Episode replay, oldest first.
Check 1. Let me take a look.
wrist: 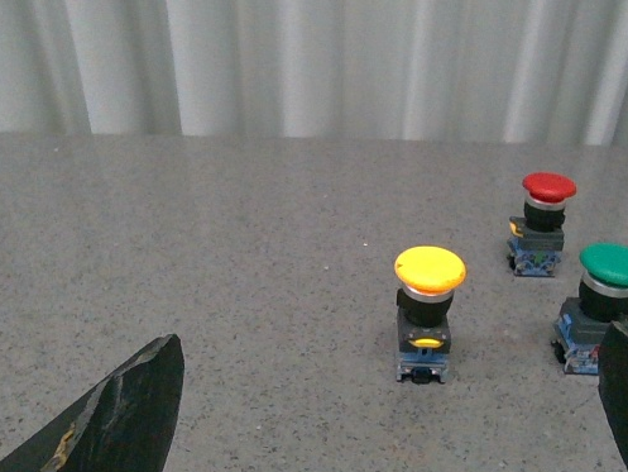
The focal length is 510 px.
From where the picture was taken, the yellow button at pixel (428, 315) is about 10.7 in away.
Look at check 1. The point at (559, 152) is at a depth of 25.5 in.
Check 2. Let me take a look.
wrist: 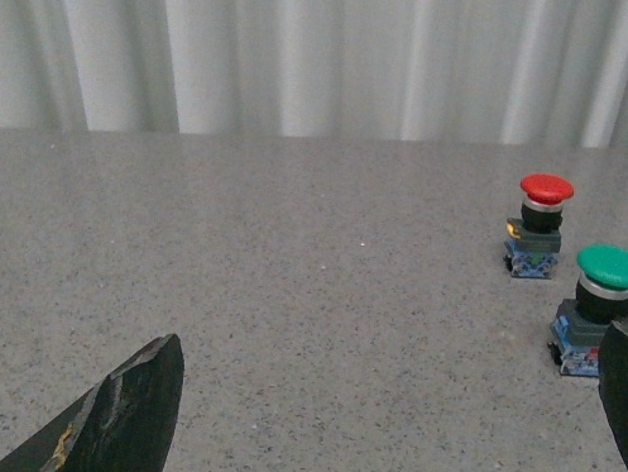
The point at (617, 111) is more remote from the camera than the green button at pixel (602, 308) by 14.9 in.
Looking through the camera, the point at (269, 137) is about 27.3 in away.
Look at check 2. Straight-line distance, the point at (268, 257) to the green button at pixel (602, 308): 9.7 in.
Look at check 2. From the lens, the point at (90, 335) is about 13.0 in away.
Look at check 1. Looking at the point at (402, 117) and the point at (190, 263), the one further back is the point at (402, 117).
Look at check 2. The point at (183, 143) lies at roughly 26.2 in from the camera.
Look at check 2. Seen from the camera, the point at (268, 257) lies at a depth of 16.4 in.
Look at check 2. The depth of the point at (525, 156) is 25.1 in.
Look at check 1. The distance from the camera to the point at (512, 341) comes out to 12.8 in.
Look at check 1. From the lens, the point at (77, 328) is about 13.4 in away.
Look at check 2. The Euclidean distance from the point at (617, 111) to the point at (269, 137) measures 18.3 in.
